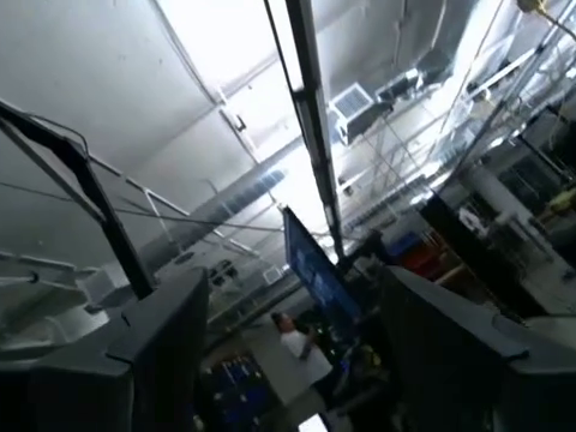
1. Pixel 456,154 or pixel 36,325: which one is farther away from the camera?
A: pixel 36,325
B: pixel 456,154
B
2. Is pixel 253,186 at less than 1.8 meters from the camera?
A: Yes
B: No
B
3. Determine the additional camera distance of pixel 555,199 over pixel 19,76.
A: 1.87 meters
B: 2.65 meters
B
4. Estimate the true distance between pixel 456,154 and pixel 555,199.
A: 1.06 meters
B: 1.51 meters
A
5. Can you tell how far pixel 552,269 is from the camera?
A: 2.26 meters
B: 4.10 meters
B
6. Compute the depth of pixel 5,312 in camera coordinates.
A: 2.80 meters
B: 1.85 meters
A
